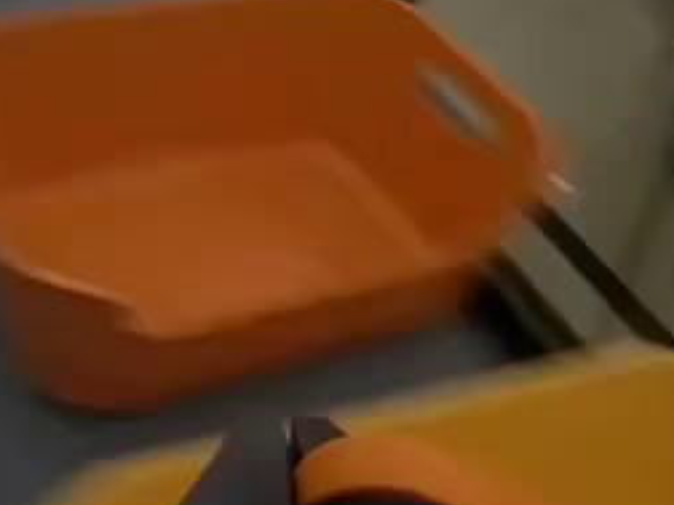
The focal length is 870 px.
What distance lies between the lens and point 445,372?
33.8 cm

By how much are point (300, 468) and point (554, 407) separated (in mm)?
169

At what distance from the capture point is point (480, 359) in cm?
34.7

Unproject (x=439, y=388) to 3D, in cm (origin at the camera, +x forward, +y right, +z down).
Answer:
(33.2, 3.7, 5.1)

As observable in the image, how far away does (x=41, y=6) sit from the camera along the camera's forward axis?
0.47 meters

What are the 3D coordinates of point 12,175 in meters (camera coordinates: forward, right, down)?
(0.341, -0.133, -0.032)

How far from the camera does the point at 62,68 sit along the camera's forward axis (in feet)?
1.08

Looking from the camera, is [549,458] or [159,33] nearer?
[549,458]

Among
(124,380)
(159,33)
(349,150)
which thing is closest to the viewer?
(124,380)

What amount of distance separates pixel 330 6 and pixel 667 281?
5.172ft

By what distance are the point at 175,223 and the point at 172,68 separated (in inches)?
2.52

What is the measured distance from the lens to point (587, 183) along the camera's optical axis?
2004 millimetres

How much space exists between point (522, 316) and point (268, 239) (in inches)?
4.18

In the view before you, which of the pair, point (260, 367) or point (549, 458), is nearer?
point (549, 458)

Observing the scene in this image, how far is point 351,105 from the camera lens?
0.40m

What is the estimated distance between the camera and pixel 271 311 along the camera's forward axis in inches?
10.88

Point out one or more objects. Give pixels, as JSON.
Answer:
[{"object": "orange band", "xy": [415, 476]}]

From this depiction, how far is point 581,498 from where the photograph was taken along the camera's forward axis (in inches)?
10.79
